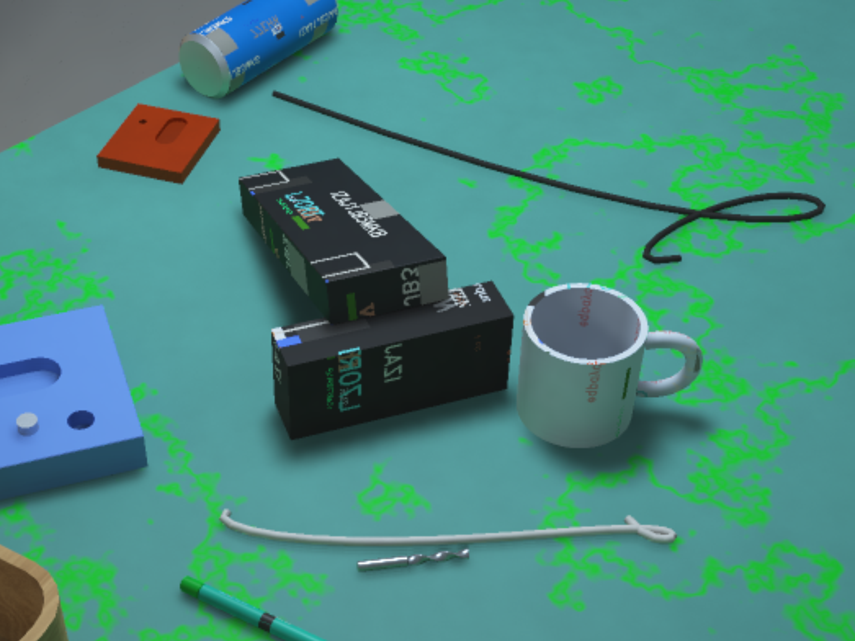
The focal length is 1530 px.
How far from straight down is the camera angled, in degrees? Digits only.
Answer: 49
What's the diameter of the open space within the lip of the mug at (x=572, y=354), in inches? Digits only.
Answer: 2.5
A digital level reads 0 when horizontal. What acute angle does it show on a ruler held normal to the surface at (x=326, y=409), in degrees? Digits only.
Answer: 0
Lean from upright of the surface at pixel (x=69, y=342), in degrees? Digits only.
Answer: 90
